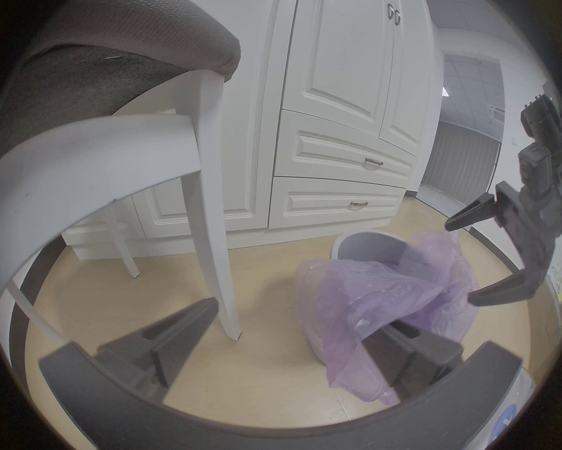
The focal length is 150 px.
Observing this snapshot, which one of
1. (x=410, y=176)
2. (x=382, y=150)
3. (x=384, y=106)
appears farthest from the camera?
(x=410, y=176)

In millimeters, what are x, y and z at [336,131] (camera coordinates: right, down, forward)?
(169, -286, 400)

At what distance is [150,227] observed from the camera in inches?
14.29

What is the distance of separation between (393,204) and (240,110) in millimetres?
852

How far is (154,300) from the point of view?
0.31m

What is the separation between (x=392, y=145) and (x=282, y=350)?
79.9cm

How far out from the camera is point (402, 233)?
784 millimetres

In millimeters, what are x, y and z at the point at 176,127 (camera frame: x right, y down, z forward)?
(-61, -58, 68)

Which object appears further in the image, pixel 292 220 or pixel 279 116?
pixel 292 220

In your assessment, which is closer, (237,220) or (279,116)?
(279,116)

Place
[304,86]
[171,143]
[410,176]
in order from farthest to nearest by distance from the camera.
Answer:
[410,176] > [304,86] > [171,143]

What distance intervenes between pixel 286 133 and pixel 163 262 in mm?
549

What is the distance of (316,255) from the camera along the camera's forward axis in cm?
56.3

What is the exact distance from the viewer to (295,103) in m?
0.33

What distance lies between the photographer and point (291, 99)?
31.7 centimetres

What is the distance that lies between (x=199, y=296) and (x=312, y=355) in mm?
320

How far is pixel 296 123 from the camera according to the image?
356 millimetres

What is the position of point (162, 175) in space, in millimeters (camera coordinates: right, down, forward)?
(-64, -28, 67)

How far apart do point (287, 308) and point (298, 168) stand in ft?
1.29

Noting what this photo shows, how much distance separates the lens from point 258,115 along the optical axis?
0.32 meters

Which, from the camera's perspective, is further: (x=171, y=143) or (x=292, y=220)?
(x=292, y=220)

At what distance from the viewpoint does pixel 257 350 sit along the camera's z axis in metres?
0.27

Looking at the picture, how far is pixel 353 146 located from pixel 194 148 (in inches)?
20.36
